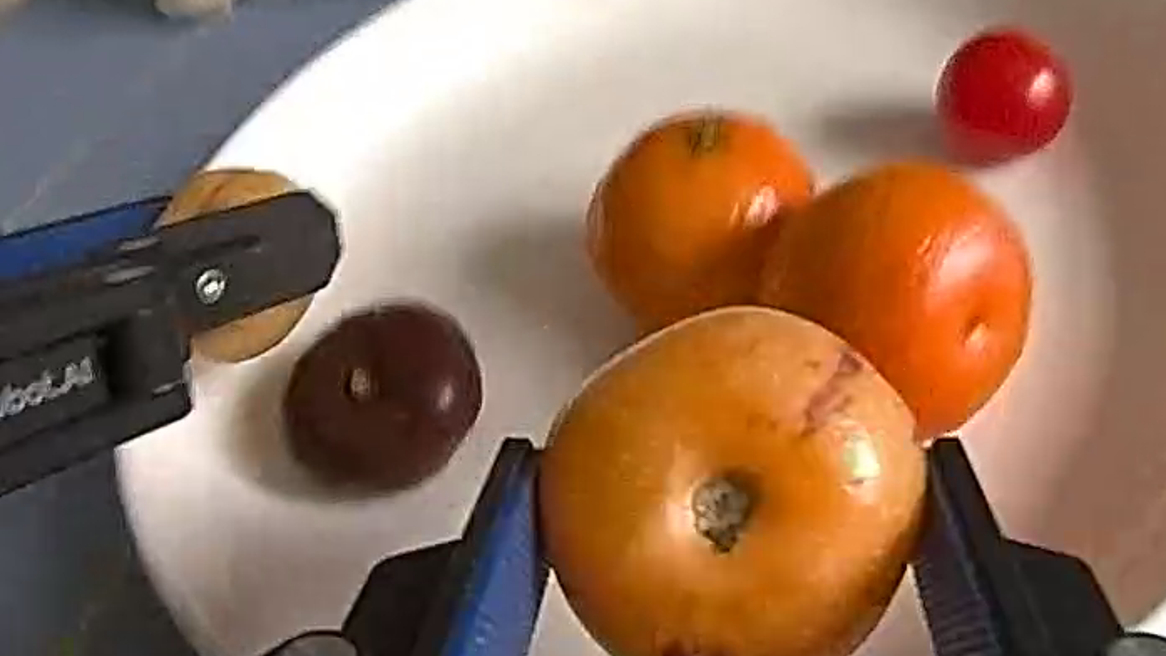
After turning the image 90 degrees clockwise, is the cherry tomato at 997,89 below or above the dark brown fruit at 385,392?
below
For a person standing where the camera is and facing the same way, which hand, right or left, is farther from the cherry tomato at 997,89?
left
